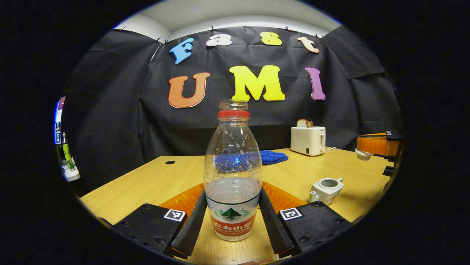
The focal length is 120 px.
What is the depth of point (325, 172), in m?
0.28
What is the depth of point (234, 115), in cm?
9.9
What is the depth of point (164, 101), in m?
0.65
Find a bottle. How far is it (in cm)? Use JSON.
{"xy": [232, 161], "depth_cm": 9.4}
